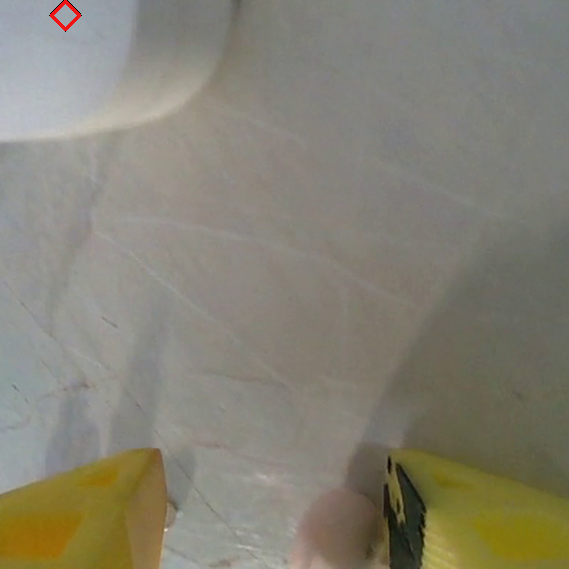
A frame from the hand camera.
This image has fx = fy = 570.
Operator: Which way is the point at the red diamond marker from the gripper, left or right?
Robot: left
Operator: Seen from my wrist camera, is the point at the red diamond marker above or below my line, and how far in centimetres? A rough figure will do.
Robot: 7 up
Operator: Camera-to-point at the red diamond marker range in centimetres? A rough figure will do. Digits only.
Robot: 7
